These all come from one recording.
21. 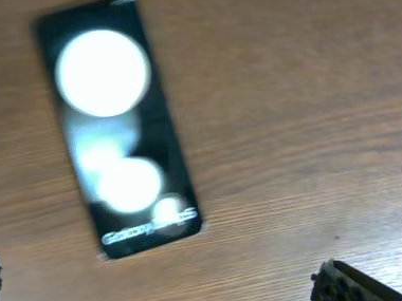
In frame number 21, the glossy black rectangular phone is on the left.
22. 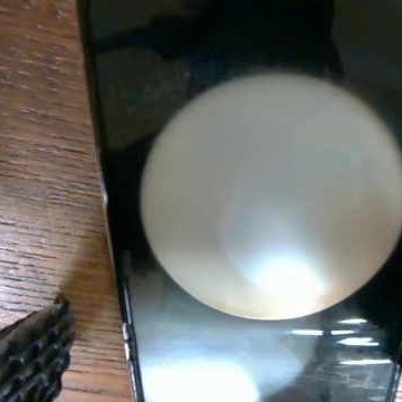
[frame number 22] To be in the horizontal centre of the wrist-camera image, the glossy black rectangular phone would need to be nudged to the left.
